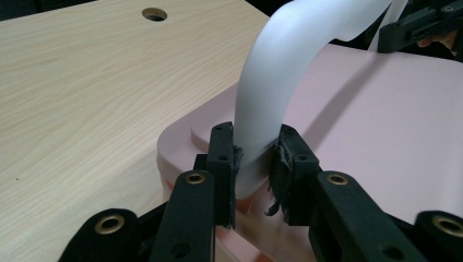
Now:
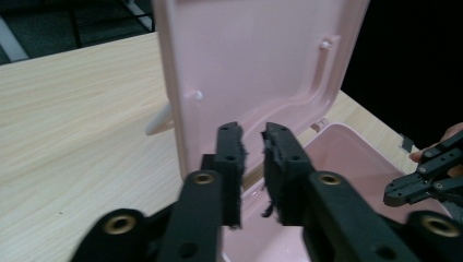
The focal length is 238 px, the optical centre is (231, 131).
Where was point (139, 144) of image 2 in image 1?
[101, 108]
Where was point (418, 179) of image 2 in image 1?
moved
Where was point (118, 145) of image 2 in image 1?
[79, 110]
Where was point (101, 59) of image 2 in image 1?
[55, 25]
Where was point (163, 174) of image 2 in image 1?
[128, 136]
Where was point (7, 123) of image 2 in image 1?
out of view
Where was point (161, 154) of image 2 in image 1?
[126, 117]
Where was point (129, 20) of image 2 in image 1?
out of view
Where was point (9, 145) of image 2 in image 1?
out of view
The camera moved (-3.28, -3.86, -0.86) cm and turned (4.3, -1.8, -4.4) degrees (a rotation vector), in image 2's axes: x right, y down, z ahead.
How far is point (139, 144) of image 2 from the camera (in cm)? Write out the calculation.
Same point in image 1: (101, 108)
Lens distortion: small
Corrected for the turn = (101, 108) rotated by (-4.3, 1.8, 4.4) degrees = (113, 117)
Parallax in y = 117 - 144 = -27 px
Pixels from centre = 117 - 131 = -14 px
Depth = (focal length * move down - pixels from centre * move ahead) / parallax = (238 * (-3.86) - (-14) * (-0.86)) / (-27) = (-918.68 - 12.04) / (-27) = -930.72 / (-27) = 34.5 cm
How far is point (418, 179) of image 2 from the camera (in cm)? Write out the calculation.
Same point in image 1: it moved, so can't triangulate
Depth: about 24.4 cm
